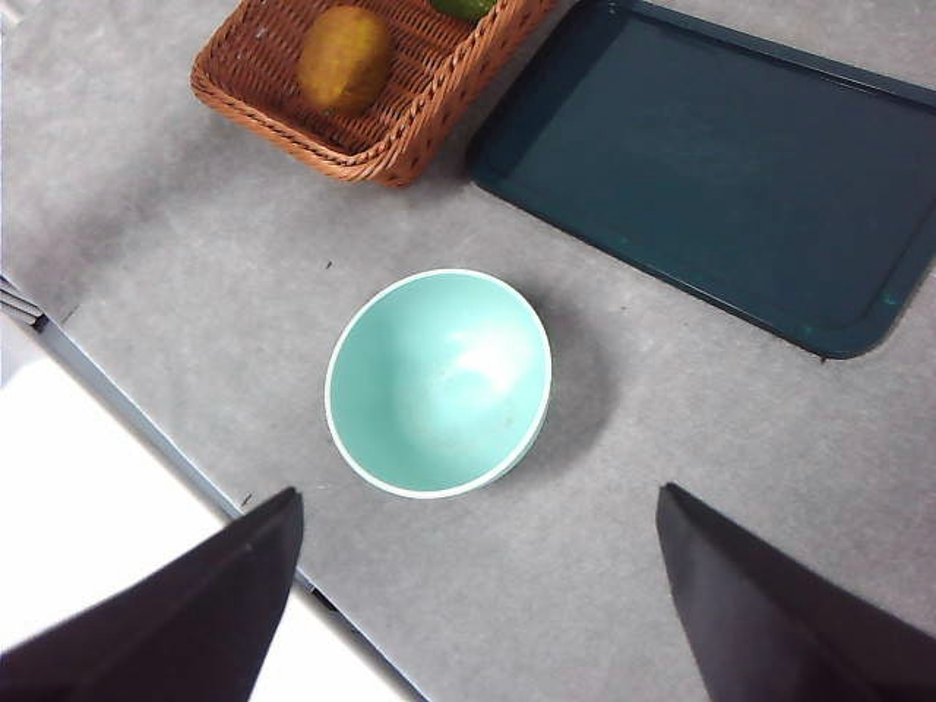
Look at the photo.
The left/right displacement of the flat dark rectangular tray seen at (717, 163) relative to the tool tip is 13.7 centimetres right.
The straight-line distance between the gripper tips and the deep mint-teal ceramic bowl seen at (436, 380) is 26.3 centimetres.
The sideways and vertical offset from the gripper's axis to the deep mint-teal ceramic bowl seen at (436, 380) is 2.6 centimetres left and 8.4 centimetres down.
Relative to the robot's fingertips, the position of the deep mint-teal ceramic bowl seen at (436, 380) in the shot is higher.
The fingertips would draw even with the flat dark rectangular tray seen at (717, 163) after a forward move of 29.3 centimetres.
